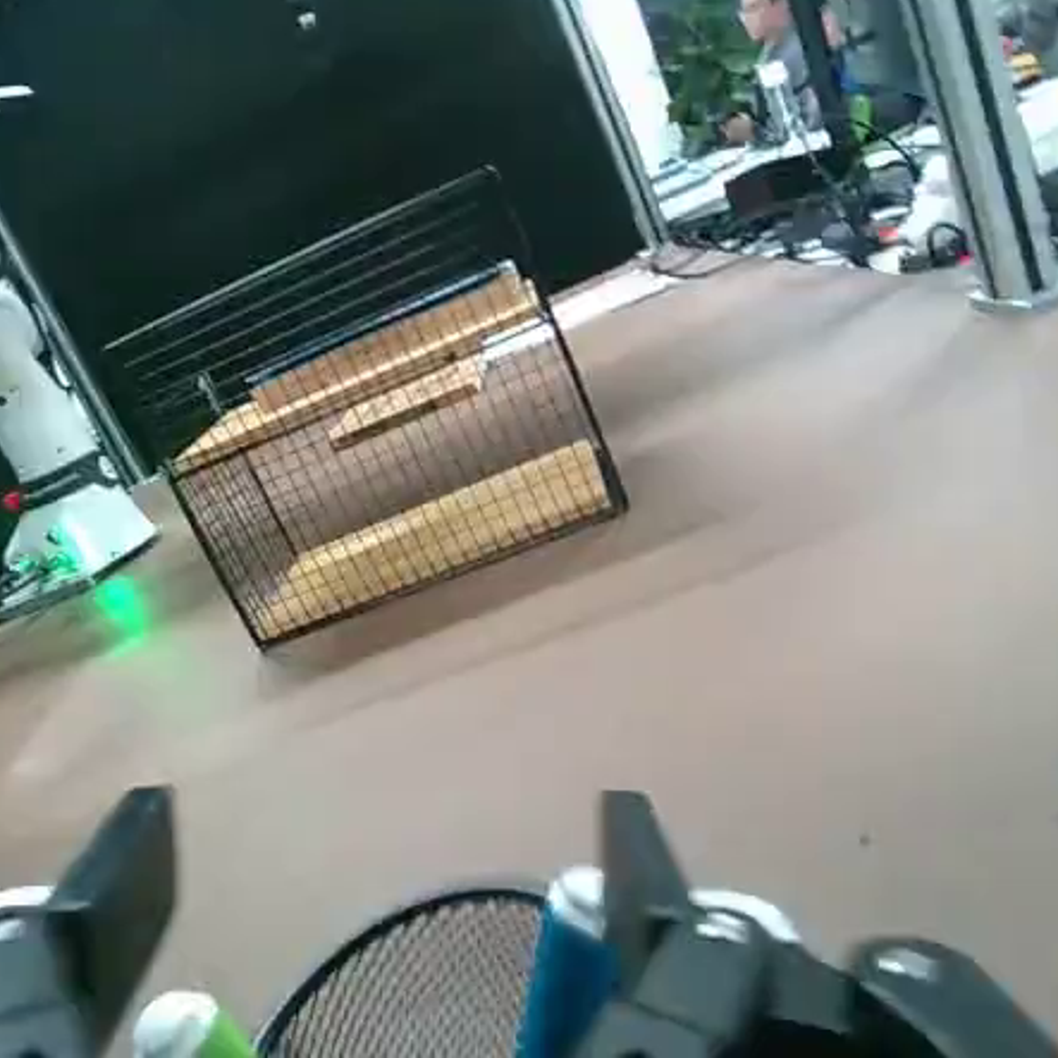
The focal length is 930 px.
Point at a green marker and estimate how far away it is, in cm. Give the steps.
Pixel: (182, 1023)
Edge pixels: (137, 1024), (235, 1024)
Size in the image = 235 - 137 = 98 px
Physical size ~ 2.0 cm
Distance from the camera = focal length * physical size / size in the image = 930 * 2.0 / 98 = 19.0 cm
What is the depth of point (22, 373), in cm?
117.2
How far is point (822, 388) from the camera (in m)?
0.706
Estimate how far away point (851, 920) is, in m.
0.276
